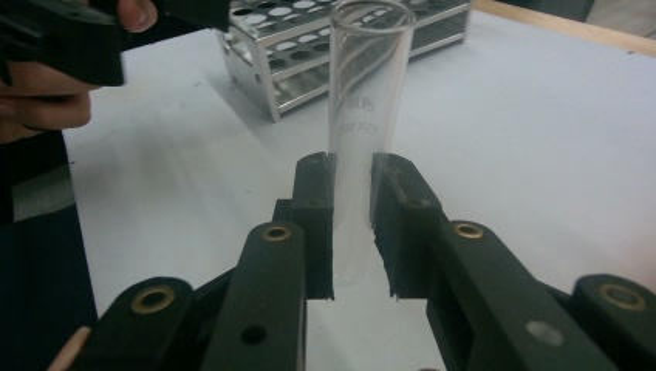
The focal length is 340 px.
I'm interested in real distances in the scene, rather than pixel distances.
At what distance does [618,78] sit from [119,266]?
0.428 metres

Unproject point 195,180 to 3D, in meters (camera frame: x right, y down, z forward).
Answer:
(-0.098, -0.004, 0.251)

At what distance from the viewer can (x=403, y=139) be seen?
26.5 centimetres

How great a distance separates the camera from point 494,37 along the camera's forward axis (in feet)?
1.244

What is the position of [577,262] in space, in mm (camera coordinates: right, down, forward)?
(135, 42, 180)

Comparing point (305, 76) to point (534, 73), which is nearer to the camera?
point (305, 76)

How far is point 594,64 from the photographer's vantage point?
12.71 inches

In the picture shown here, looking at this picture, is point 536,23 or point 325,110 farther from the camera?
point 536,23

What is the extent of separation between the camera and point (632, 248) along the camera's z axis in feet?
0.602

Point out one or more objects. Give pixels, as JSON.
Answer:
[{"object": "clear glass test tube", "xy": [364, 139]}]

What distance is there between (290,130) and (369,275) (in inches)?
5.89

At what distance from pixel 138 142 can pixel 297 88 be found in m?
0.146

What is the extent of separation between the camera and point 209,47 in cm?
42.0

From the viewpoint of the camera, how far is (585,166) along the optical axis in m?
0.230

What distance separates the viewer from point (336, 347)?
0.159 meters

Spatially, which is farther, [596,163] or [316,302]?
[596,163]

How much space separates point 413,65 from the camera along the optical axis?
1.134 ft

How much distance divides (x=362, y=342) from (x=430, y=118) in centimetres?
19.2
